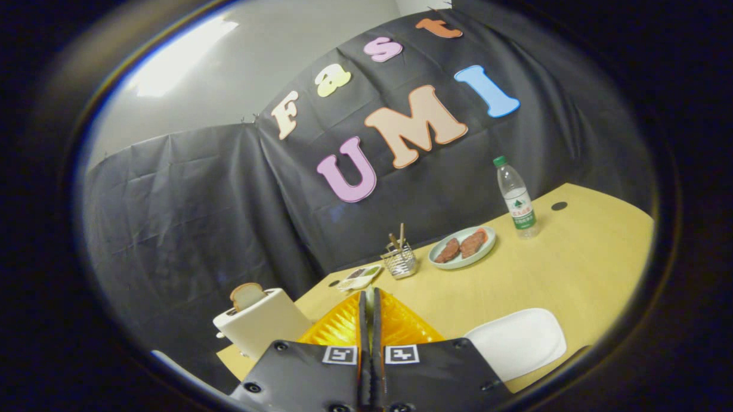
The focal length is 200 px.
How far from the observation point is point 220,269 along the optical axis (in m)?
0.733

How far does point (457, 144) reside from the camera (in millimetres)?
721

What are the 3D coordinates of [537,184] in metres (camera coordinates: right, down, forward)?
(0.678, -0.113, 0.557)

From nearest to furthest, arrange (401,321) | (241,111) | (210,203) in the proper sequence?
1. (401,321)
2. (210,203)
3. (241,111)

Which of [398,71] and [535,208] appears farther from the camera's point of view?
[398,71]

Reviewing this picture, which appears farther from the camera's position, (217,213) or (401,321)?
(217,213)

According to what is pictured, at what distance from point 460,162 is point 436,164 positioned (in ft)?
0.342

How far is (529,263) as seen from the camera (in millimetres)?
285

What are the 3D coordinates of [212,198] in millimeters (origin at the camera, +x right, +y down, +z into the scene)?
(-884, -63, 868)

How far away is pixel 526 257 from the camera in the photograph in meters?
0.313

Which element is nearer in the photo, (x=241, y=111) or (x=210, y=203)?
(x=210, y=203)

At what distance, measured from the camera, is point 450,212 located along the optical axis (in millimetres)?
793

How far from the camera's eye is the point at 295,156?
1.152 metres

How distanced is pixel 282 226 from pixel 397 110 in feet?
3.143

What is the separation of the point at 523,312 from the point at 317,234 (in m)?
1.107

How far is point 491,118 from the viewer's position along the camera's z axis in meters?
0.614

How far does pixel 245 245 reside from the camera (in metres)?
0.892

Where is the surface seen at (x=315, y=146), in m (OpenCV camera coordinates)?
(-0.299, -0.399, 1.065)

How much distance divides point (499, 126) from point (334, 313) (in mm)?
884

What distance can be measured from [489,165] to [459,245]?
1.360 ft

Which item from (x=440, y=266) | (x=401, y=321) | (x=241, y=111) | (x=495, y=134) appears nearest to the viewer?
(x=401, y=321)

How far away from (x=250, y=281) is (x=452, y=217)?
1.048 meters

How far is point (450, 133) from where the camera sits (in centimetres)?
72.2
